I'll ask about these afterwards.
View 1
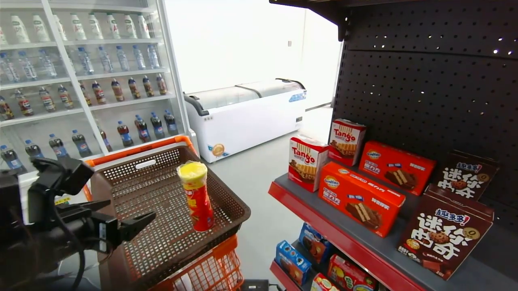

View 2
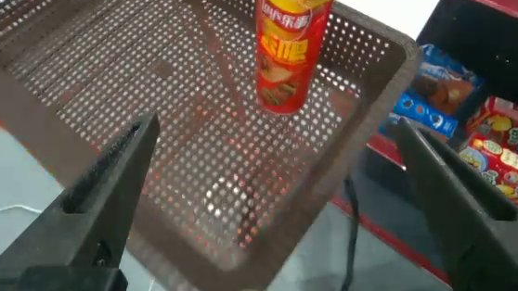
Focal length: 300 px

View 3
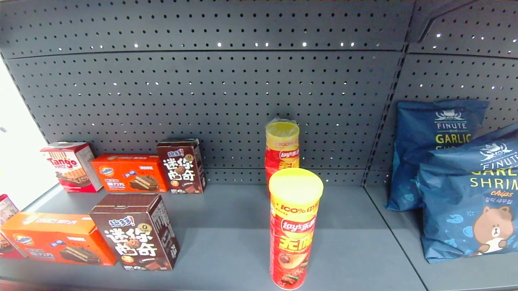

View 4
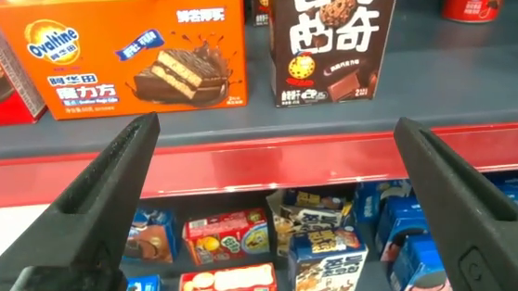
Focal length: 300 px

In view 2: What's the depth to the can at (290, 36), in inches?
About 11.0 inches.
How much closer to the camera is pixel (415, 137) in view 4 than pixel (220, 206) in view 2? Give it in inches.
9.6 inches.
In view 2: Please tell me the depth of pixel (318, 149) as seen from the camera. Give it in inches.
About 15.1 inches.
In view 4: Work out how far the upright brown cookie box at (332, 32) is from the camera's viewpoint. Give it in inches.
About 9.3 inches.
